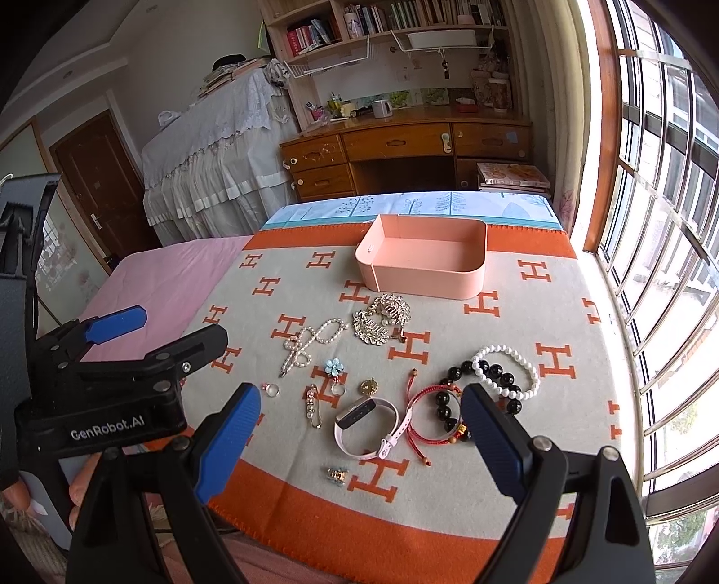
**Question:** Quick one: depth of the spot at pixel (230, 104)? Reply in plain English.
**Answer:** The range from the camera to the spot at pixel (230, 104) is 1118 mm.

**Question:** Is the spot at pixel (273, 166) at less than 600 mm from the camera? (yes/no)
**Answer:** no

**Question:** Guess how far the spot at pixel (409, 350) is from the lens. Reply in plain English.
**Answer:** The distance between the lens and the spot at pixel (409, 350) is 310 mm.

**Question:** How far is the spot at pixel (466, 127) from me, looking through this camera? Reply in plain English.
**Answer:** The z-distance from the camera to the spot at pixel (466, 127) is 871 mm.

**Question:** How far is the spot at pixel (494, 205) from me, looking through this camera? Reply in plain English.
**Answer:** The spot at pixel (494, 205) is at a depth of 476 mm.

